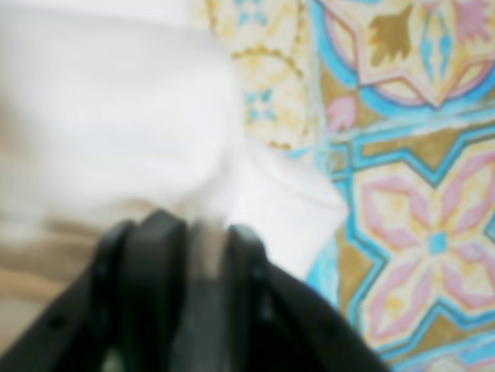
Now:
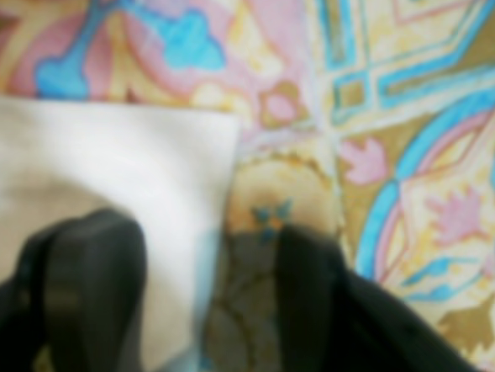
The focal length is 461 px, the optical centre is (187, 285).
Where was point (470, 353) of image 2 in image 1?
[381, 59]
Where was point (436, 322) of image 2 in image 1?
[356, 25]
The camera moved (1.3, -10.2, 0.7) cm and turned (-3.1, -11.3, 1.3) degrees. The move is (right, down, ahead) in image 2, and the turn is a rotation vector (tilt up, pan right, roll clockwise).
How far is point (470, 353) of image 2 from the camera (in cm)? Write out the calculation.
Match in image 1: (381, 59)
Lens distortion: small
Without the rotation = (381, 59) rotated by (3.1, 11.3, -1.3) degrees = (501, -7)
Shift in y = -7 - 353 = -360 px
Pixels from centre = -7 - 285 = -292 px
Depth = (focal length × move down - pixels from centre × move ahead) / shift = (461 × (-10.2) - (-292) × 0.7) / (-360) = (-4702.2 - (-204.4)) / (-360) = -4497.8 / (-360) = 12.5 cm
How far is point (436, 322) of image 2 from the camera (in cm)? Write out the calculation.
Match in image 1: (356, 25)
Lens distortion: small
Without the rotation = (356, 25) rotated by (3.1, 11.3, -1.3) degrees = (470, -43)
Shift in y = -43 - 322 = -365 px
Pixels from centre = -43 - 285 = -328 px
Depth = (focal length × move down - pixels from centre × move ahead) / shift = (461 × (-10.2) - (-328) × 0.7) / (-365) = (-4702.2 - (-229.6)) / (-365) = -4472.6 / (-365) = 12.3 cm
